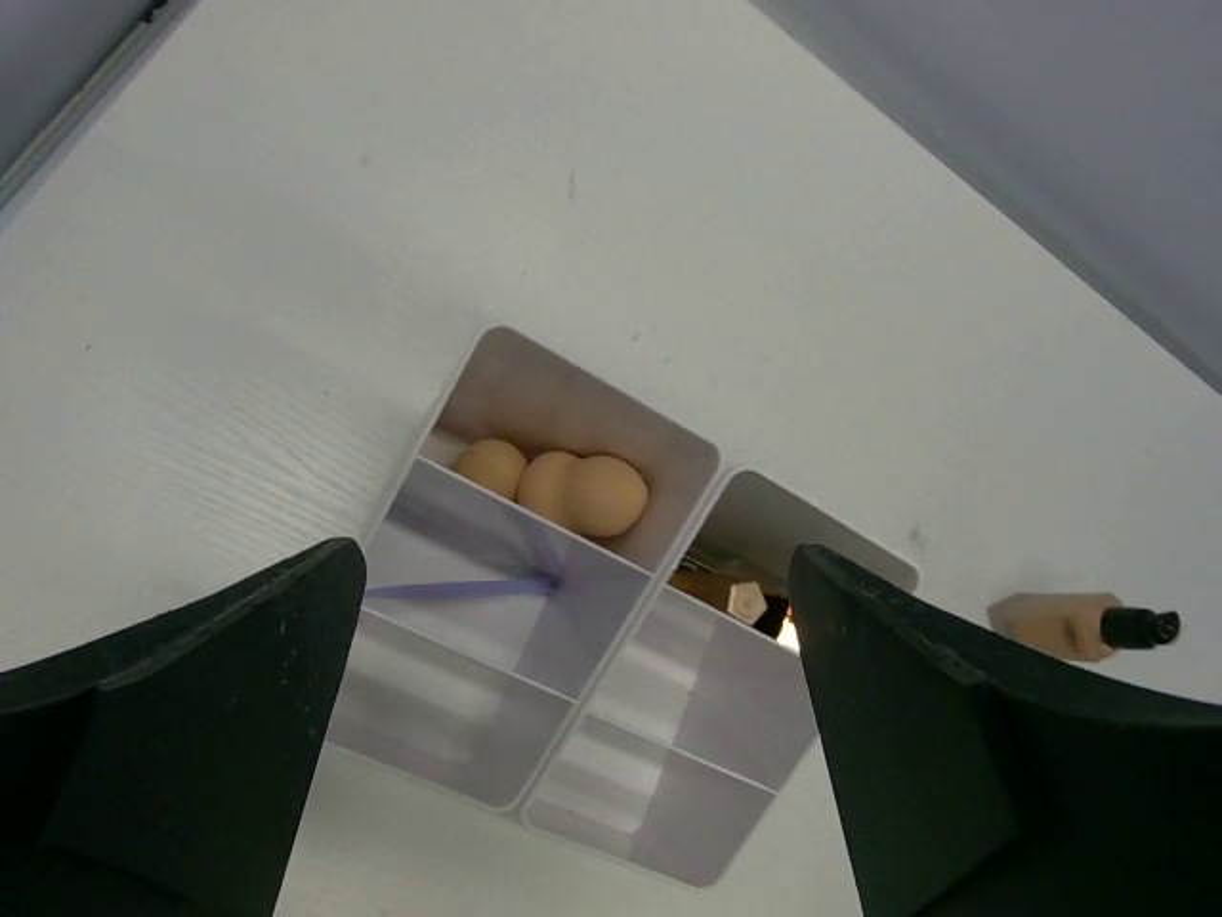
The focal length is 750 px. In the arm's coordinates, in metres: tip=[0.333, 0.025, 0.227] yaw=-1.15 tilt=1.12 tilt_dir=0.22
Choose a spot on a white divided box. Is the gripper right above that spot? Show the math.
White divided box: pixel (459, 717)
Going straight down, the gripper lands at: (411, 590)
Offset right in the image ≈ 0.024 m
Offset up in the image ≈ -0.056 m
Image right, in the arm's axes = (cos(yaw), sin(yaw)) = (cos(-1.15), sin(-1.15)) = (0.408, -0.913)
Image up, in the arm's axes = (-sin(yaw), cos(yaw)) = (0.913, 0.408)
Move = offset right × image right + offset up × image up = 0.024 × (0.408, -0.913) + (-0.056) × (0.913, 0.408) = (-0.041, -0.045) m
New position = tip + move = (0.333, 0.025) + (-0.041, -0.045) = (0.292, -0.020) m
Distance to move = √((-0.041)² + (-0.045)²) = 0.061 m
Lined up (within 0.02 m)? 0.061 ≥ 0.02, so no
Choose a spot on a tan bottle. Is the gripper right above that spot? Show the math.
Tan bottle: pixel (1060, 627)
Going straight down, the gripper lands at: (411, 590)
Offset right in the image ≈ 0.357 m
Offset up in the image ≈ -0.016 m
Image right, in the arm's axes = (cos(yaw), sin(yaw)) = (cos(-1.15), sin(-1.15)) = (0.408, -0.913)
Image up, in the arm's axes = (-sin(yaw), cos(yaw)) = (0.913, 0.408)
Move = offset right × image right + offset up × image up = 0.357 × (0.408, -0.913) + (-0.016) × (0.913, 0.408) = (0.131, -0.332) m
New position = tip + move = (0.333, 0.025) + (0.131, -0.332) = (0.464, -0.307) m
Distance to move = √(0.131² + (-0.332)²) = 0.357 m
Lined up (within 0.02 m)? 0.357 ≥ 0.02, so no
